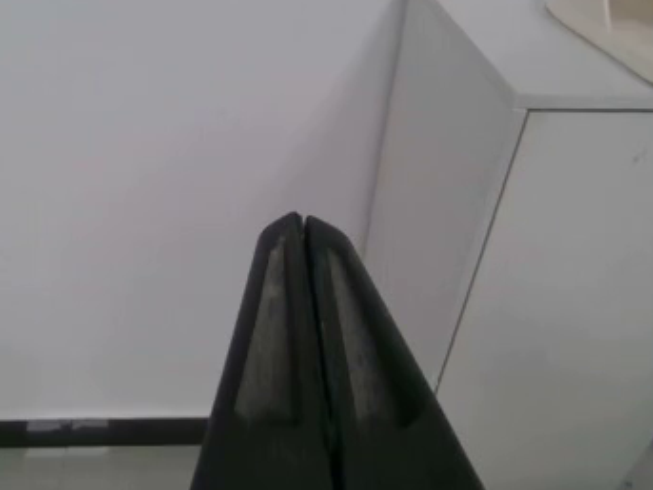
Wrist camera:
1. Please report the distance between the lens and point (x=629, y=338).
43.0 centimeters
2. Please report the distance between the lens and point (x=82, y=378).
68.1 centimeters
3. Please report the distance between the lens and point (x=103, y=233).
56.6 centimeters
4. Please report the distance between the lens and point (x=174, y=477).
72.6 centimeters
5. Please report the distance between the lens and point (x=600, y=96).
32.1 centimeters
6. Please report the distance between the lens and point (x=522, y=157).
33.4 centimeters
